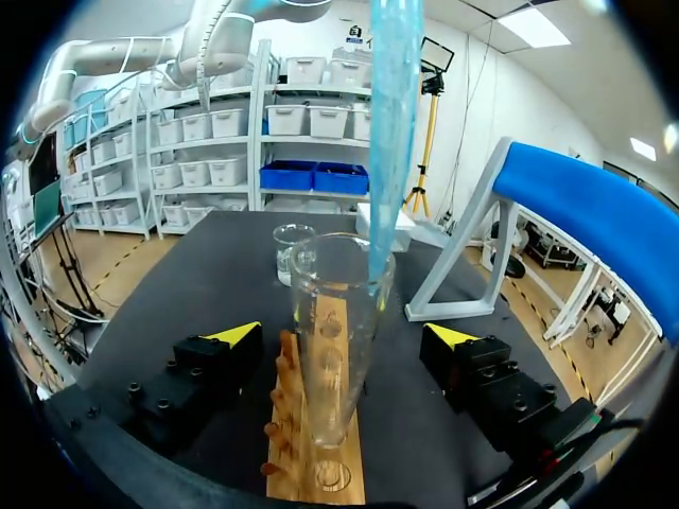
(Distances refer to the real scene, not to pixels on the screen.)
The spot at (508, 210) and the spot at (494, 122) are 2.75 m apart.
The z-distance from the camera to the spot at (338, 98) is 1.70 m.
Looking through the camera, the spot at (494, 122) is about 1.92 m away.
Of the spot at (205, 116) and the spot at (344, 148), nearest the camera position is the spot at (205, 116).
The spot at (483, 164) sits 2.18 m from the camera.
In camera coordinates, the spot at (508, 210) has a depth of 0.23 m.
